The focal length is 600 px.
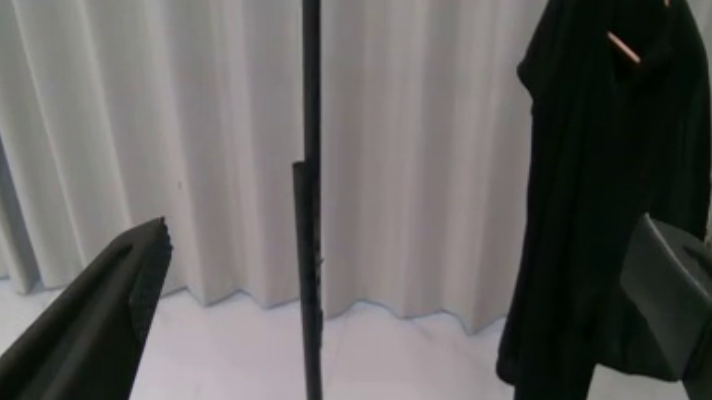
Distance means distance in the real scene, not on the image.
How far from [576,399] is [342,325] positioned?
930 millimetres

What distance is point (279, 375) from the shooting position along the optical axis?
145.2cm

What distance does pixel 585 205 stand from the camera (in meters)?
0.70

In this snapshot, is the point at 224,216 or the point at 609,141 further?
the point at 224,216

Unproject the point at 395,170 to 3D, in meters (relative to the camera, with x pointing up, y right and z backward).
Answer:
(0.072, 0.102, -1.537)

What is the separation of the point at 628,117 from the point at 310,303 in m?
0.46

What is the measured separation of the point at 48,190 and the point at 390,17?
1032 millimetres

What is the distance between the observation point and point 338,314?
5.481ft

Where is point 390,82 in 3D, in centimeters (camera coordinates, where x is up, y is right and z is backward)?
(27.5, 8.2, -144.8)

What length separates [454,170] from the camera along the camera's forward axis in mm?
1534

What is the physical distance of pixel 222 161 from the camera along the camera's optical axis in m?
1.58

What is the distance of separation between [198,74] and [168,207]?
1.259 ft

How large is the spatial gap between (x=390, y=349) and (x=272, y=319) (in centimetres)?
33.4

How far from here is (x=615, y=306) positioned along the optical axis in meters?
0.68

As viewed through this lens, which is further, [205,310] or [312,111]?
[205,310]

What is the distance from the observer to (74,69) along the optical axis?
59.30 inches

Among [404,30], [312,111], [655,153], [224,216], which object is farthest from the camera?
[224,216]

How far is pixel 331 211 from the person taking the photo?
1.58 m

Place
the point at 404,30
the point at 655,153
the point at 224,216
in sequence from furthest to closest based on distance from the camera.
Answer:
1. the point at 224,216
2. the point at 404,30
3. the point at 655,153

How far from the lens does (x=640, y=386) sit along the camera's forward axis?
145.8 cm

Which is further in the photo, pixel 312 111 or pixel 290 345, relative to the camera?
pixel 290 345

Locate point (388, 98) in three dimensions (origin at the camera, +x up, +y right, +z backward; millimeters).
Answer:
(240, 79, -1468)

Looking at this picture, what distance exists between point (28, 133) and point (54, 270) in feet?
1.39
